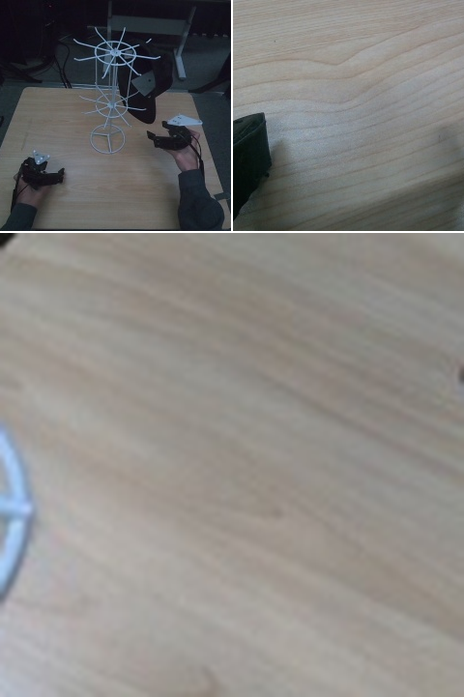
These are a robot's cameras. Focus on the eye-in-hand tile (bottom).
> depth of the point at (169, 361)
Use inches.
around 13.5 inches
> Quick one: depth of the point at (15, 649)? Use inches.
around 9.9 inches
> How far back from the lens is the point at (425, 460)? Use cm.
around 32.0 centimeters
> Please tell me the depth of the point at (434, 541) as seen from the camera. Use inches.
around 11.6 inches
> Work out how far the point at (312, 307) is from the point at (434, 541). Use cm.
around 11.5 centimeters
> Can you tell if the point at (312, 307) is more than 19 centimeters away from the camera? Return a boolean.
true
